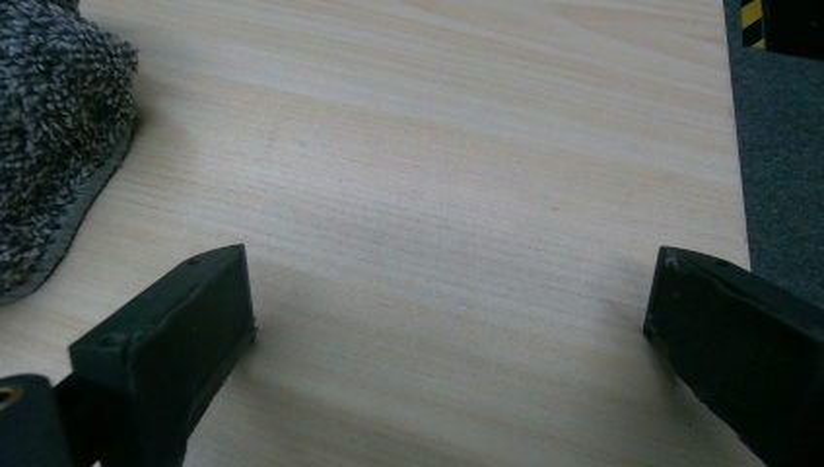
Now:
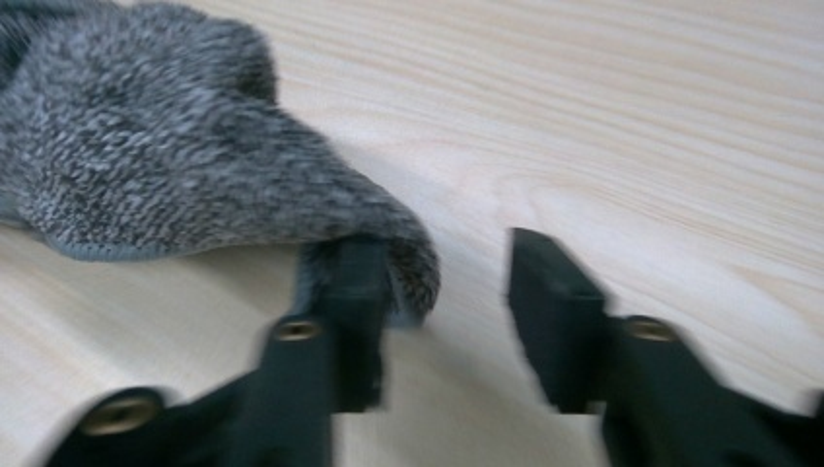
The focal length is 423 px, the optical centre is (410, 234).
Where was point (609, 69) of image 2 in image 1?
out of view
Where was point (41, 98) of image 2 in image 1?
out of view
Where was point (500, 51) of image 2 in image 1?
out of view
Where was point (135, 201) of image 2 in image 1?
out of view
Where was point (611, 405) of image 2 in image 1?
on the gripper
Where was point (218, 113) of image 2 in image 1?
out of view
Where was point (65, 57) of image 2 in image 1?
out of view
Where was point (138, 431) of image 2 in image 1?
on the gripper
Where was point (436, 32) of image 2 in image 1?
out of view
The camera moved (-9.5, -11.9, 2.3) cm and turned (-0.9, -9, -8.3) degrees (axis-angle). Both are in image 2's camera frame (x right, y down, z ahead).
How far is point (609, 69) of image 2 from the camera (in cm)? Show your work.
Same point in image 1: out of view, so can't triangulate
Depth by eye ≈ 18.7 cm
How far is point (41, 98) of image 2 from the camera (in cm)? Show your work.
Same point in image 1: out of view, so can't triangulate
Depth by eye ≈ 12.0 cm
